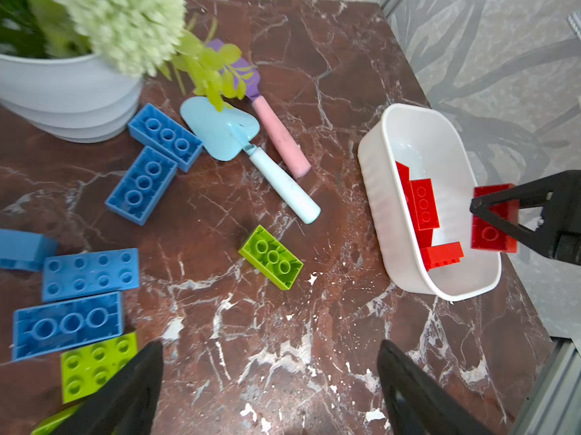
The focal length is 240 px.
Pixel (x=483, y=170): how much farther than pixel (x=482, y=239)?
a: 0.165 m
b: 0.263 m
b

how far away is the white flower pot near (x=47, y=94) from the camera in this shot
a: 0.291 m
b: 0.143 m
b

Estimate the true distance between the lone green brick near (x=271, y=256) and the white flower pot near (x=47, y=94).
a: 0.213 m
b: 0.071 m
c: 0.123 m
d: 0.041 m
a

